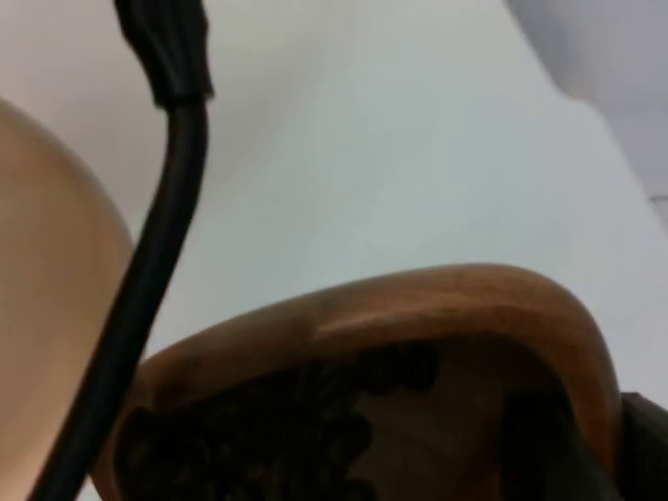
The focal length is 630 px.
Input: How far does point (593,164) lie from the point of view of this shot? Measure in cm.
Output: 54.4 cm
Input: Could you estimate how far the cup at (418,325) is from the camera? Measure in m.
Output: 0.091 m
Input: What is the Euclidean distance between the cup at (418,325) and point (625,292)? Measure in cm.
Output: 54.2 cm
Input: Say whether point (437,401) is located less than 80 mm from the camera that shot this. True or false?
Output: false
